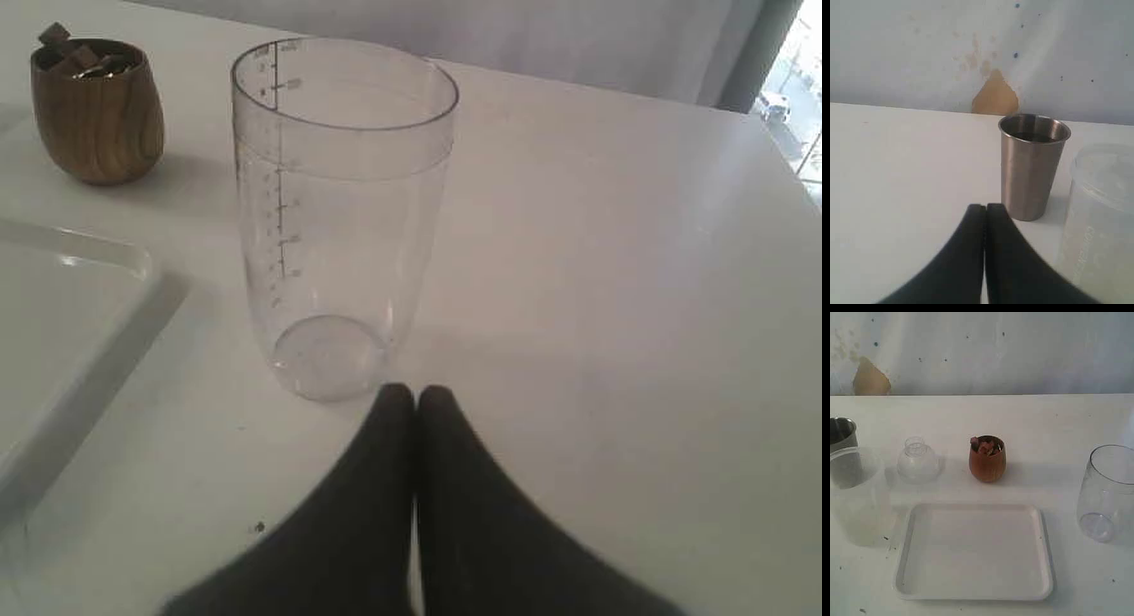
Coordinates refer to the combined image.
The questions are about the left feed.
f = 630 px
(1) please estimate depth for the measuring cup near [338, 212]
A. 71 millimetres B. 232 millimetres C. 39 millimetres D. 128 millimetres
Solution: B
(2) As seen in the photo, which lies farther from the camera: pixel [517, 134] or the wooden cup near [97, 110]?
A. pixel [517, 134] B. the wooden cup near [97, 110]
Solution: A
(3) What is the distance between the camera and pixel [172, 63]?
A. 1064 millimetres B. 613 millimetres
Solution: B
